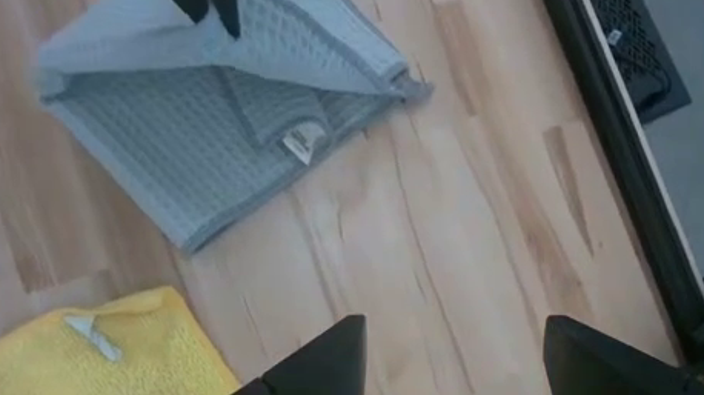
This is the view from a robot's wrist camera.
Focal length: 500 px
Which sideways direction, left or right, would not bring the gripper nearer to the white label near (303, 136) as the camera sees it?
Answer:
right
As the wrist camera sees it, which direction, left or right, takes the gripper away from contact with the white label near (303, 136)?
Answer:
right
